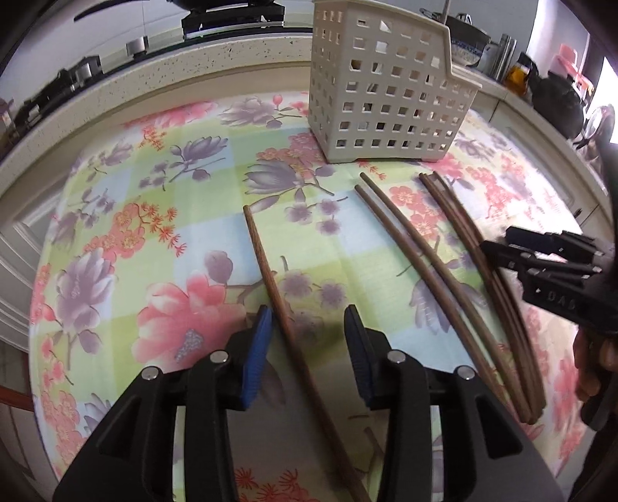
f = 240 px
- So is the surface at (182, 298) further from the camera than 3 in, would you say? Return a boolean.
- true
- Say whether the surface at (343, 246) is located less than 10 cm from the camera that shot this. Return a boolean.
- false
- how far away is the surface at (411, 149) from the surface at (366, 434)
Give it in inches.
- 9.3 in
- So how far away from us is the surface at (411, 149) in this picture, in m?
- 0.204 m
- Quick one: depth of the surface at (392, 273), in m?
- 0.151 m
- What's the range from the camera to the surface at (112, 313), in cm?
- 12.0 cm
